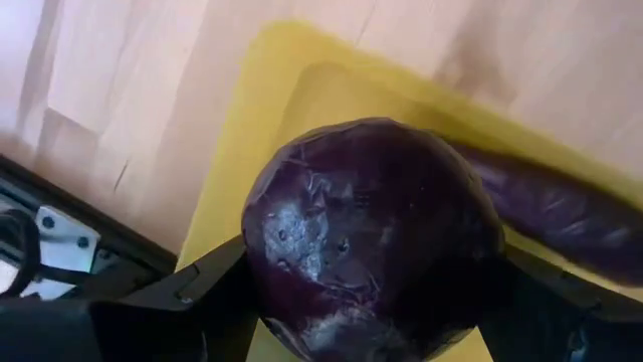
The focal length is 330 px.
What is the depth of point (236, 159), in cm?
22.7
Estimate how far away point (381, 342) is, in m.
0.070
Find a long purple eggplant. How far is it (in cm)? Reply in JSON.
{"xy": [557, 209], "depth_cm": 14.7}
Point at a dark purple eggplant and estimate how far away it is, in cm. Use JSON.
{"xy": [374, 230], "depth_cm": 7.0}
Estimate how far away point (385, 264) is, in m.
0.068
